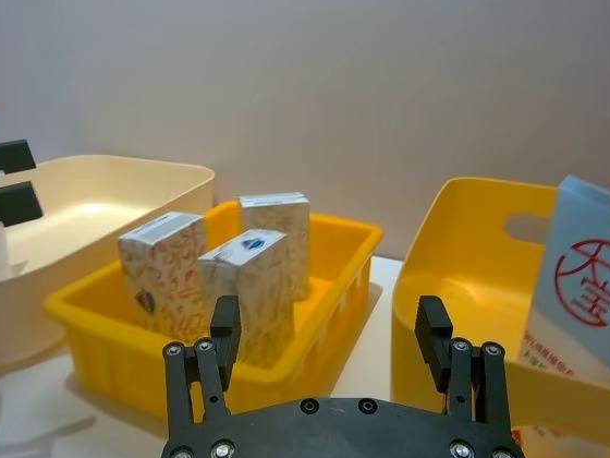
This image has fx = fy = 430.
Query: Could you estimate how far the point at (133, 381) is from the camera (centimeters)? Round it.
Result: Approximately 27 cm.
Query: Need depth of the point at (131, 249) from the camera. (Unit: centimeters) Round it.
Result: Approximately 30 cm.
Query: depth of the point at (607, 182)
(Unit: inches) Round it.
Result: Approximately 16 in.
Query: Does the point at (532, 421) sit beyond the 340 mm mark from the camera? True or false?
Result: False.
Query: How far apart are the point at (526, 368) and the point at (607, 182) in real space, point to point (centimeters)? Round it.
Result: Approximately 33 cm.
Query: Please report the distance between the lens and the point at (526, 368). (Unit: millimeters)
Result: Approximately 170 mm.
